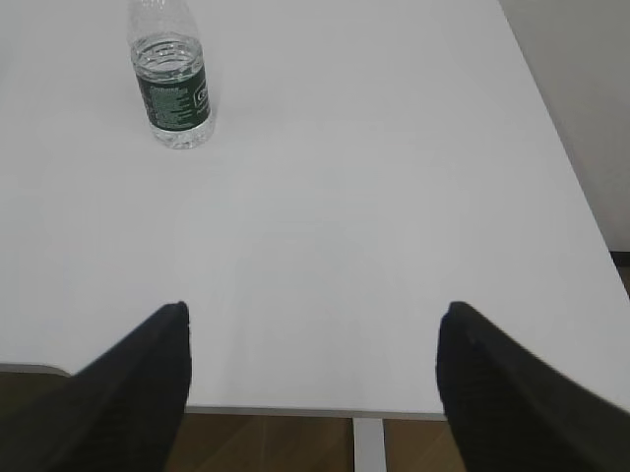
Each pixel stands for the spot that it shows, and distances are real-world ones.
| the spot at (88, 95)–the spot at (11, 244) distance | 19 cm |
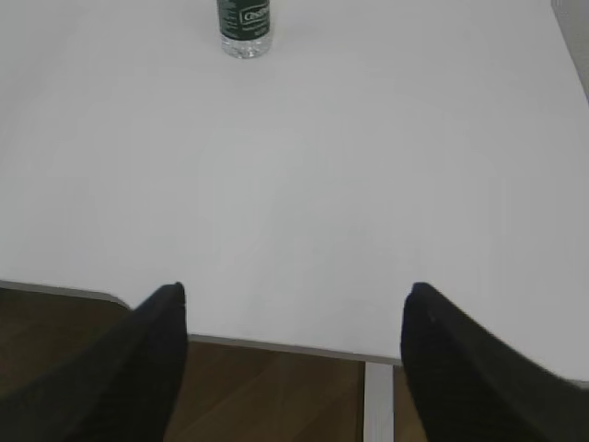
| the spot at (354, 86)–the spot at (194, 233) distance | 25 cm |
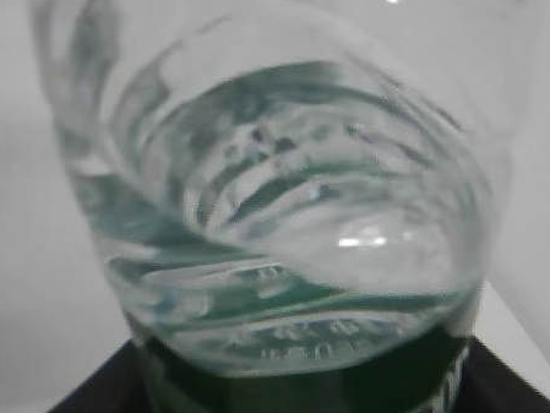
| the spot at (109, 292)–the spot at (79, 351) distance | 4 cm |
